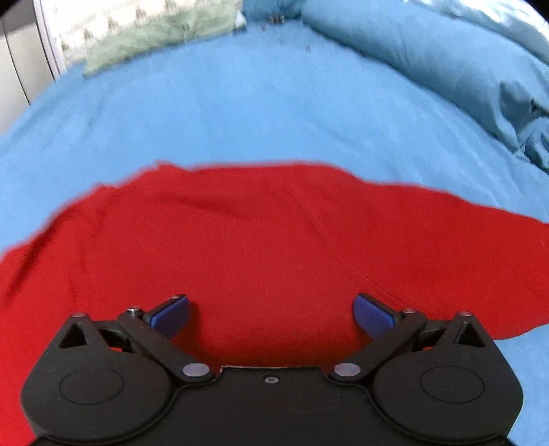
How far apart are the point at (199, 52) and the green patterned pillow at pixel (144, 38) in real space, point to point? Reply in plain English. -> A straight line from the point at (199, 52) to the green patterned pillow at pixel (144, 38) would be 31.9 cm long.
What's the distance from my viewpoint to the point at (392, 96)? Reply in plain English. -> The camera is separated from the point at (392, 96) by 29.6 cm.
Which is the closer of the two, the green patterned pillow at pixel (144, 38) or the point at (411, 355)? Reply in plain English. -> In the comparison between the green patterned pillow at pixel (144, 38) and the point at (411, 355), the closer to the camera is the point at (411, 355).
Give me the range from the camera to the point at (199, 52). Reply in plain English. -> The distance from the camera to the point at (199, 52) is 54.4 cm.
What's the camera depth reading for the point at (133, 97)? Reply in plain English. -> The point at (133, 97) has a depth from the camera of 38.1 cm.
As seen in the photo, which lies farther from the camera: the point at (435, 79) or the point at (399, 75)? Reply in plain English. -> Of the pair the point at (435, 79) and the point at (399, 75), the one farther out is the point at (399, 75).
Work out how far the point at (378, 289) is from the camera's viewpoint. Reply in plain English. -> The z-distance from the camera to the point at (378, 289) is 14.7 cm.
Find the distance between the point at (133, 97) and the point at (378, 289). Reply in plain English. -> The segment joining the point at (133, 97) and the point at (378, 289) has a length of 50.8 cm.
